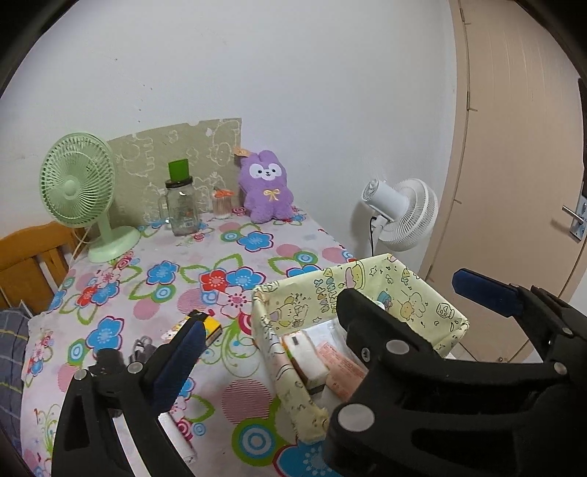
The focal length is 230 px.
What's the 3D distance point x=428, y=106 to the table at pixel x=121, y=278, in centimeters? 128.9 centimeters.
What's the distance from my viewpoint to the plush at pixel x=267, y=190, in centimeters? 57.5 centimeters.
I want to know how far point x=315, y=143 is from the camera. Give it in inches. 27.1 inches.
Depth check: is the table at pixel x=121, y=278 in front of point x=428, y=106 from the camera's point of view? Yes.
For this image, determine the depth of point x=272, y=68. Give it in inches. 19.6 inches.
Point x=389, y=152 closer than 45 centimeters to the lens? No.
